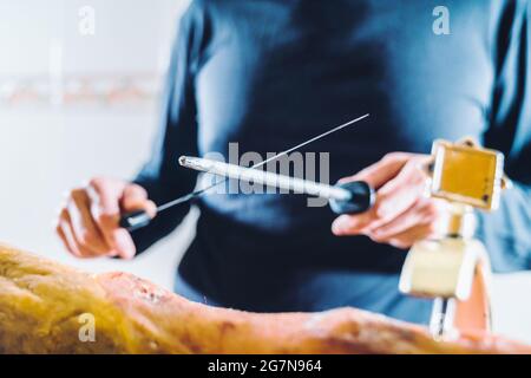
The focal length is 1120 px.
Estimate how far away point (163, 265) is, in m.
1.315
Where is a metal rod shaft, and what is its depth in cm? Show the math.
Pixel: (266, 178)
Edges: (179, 160), (351, 196)
Size in pixels = sqrt((351 - 179)^2 + (196 - 160)^2) = 176 px
True size ≈ 20.0 cm
Distance = focal length * true size / size in pixels = 1120 * 20.0 / 176 = 127.3 cm
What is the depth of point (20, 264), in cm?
136.1
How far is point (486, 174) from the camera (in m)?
1.221
